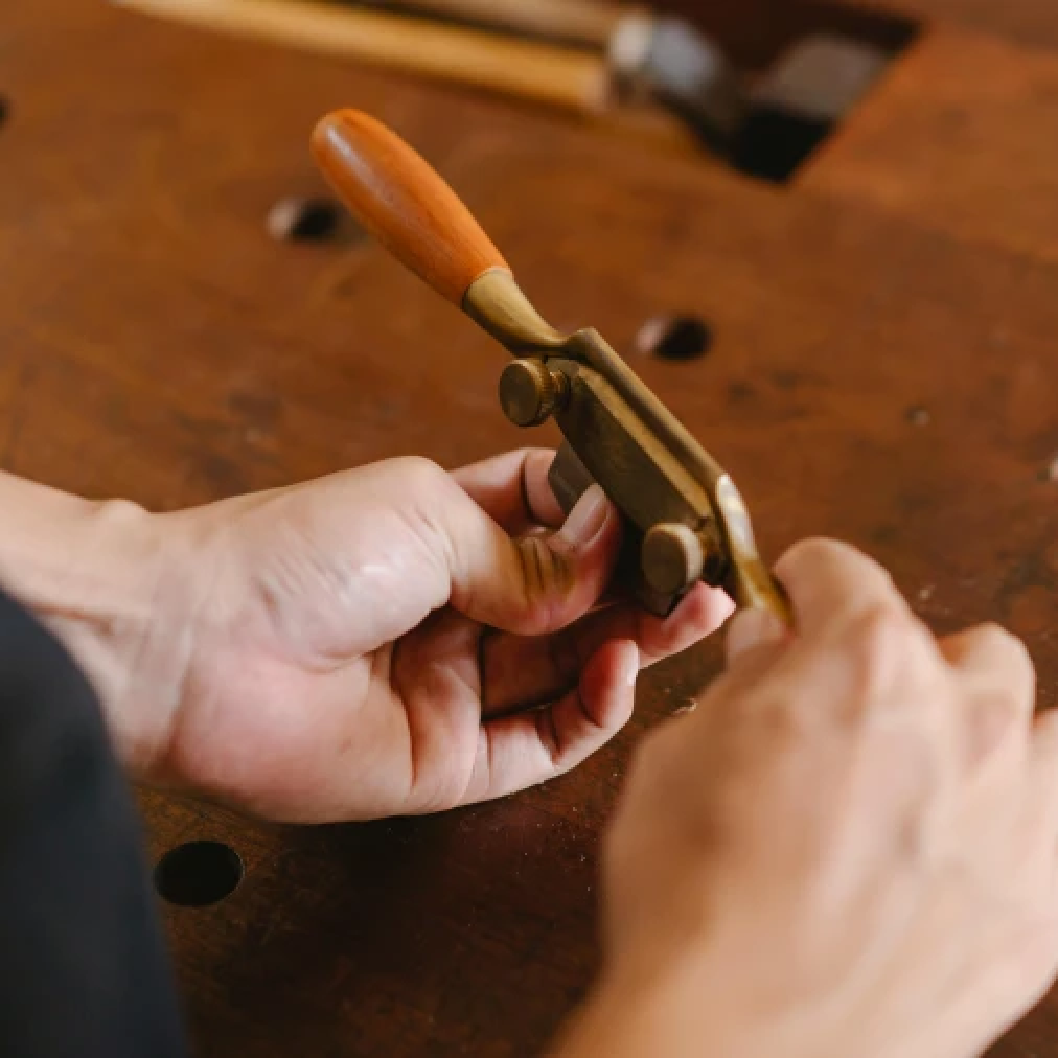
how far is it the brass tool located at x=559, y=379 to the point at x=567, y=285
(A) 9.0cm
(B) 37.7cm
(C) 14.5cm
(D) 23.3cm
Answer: C
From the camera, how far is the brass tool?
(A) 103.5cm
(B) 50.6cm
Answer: B
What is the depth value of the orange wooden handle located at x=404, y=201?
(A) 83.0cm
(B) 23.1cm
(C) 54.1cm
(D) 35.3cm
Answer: C
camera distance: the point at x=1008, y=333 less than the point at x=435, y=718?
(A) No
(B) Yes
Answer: A
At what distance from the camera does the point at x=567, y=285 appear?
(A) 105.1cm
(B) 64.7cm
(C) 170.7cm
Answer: B
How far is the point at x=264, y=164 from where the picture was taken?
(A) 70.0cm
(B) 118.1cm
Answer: A
